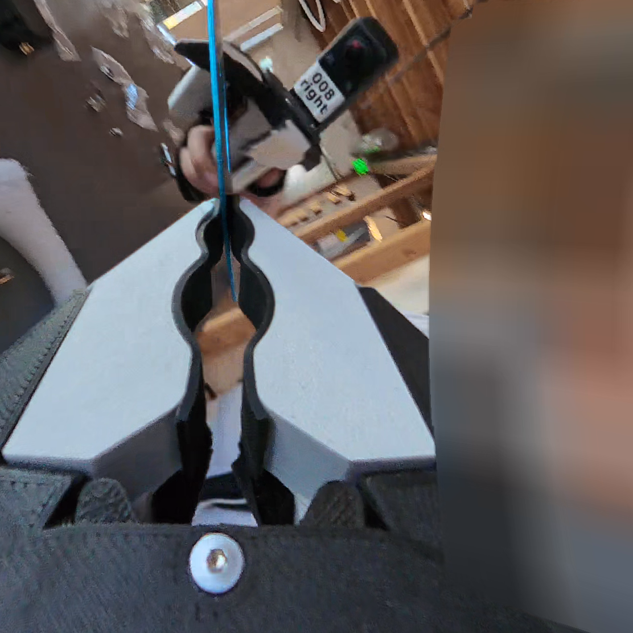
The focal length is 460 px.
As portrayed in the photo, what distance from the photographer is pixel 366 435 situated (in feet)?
0.241

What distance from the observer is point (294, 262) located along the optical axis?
10.4 centimetres

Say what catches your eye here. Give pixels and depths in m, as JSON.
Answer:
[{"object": "thin blue round plate", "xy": [215, 81], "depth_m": 0.118}]

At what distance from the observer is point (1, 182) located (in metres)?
0.166

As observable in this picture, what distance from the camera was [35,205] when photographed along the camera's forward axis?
0.605 feet

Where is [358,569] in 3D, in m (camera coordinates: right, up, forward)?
(0.003, -0.026, 0.056)

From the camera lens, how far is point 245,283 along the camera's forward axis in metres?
0.105

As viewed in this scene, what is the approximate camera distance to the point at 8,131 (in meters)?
0.203

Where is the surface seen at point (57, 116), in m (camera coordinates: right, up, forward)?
(-0.175, 0.135, 0.266)

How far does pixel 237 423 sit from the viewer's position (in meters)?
0.364

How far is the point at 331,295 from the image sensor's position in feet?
0.316

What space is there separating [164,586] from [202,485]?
10.53 inches
